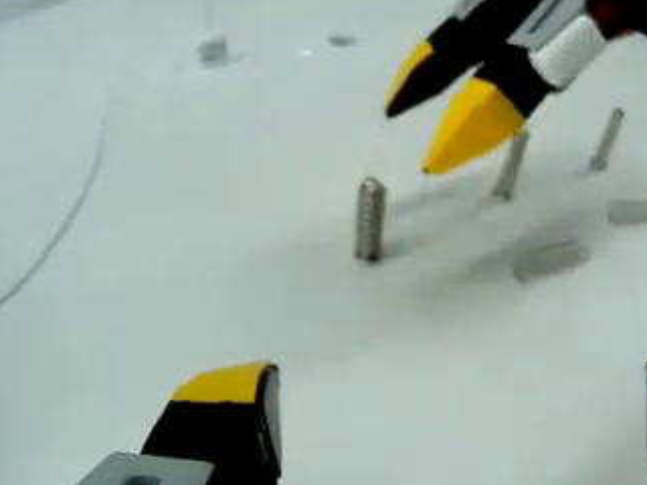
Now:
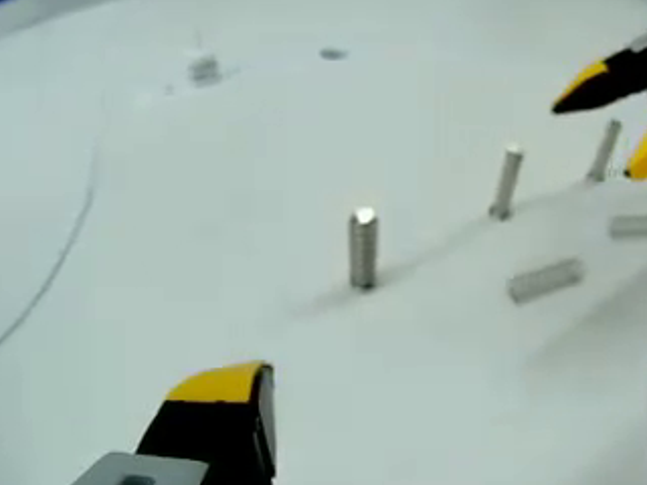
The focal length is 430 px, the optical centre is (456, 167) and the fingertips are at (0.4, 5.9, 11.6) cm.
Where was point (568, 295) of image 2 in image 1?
[571, 277]
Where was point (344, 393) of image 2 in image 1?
[348, 365]
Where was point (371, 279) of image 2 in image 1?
[376, 252]
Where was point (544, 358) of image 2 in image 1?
[547, 340]
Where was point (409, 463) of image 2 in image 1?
[411, 439]
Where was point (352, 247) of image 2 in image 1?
[359, 218]
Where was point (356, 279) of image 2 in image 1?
[362, 251]
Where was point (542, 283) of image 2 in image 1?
[545, 264]
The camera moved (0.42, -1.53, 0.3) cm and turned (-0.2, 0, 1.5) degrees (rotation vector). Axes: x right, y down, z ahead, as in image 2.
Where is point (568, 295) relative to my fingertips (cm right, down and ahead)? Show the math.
Same point in image 1: (571, 277)
Lens distortion: too large to triangulate
Depth ≈ 26.5 cm
Right of the camera ≈ 7.3 cm
Down from the camera ≈ 8.4 cm
Offset = (right, down, depth) - fingertips = (7.3, 8.4, 26.5) - (0.4, 5.9, 11.6) = (6.9, 2.5, 14.9) cm
Is that point where the fingertips would close? no
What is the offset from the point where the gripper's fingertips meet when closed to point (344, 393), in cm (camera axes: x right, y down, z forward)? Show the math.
Same point in image 1: (348, 365)
Lens distortion: too large to triangulate
Depth ≈ 19.2 cm
Right of the camera ≈ -5.7 cm
Down from the camera ≈ 11.5 cm
Offset = (right, down, depth) - fingertips = (-5.7, 11.5, 19.2) - (0.4, 5.9, 11.6) = (-6.1, 5.6, 7.6) cm
Is that point where the fingertips would close? no
